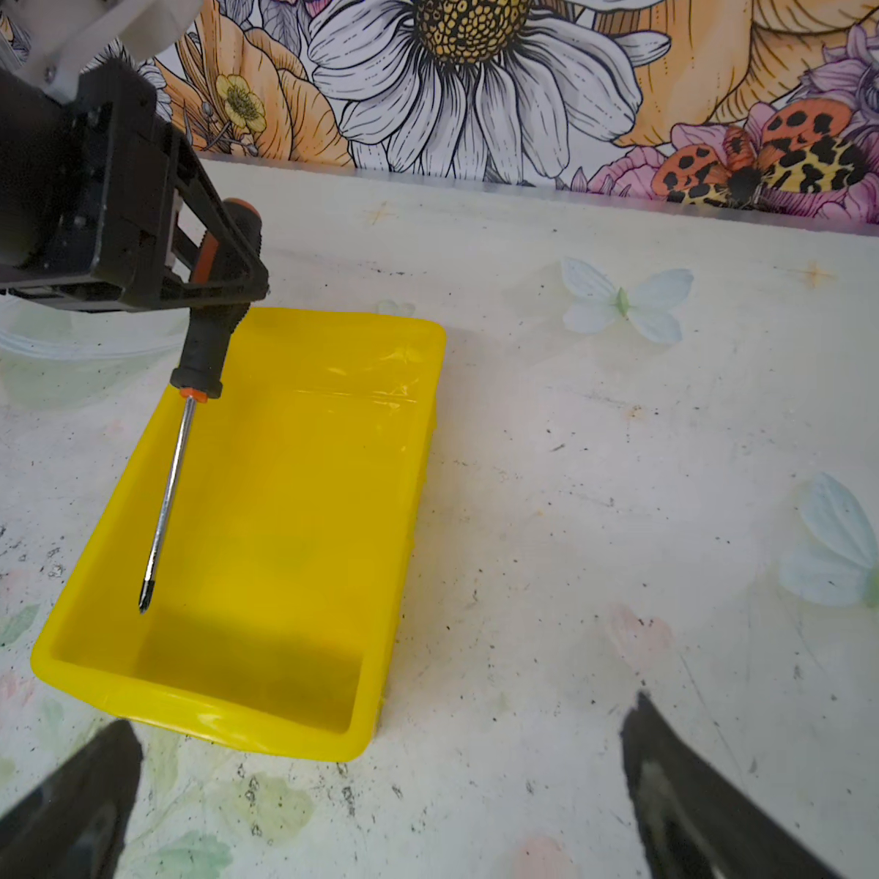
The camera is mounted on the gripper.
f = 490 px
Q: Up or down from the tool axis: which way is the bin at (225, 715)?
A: down
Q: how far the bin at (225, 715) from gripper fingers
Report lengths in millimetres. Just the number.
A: 157
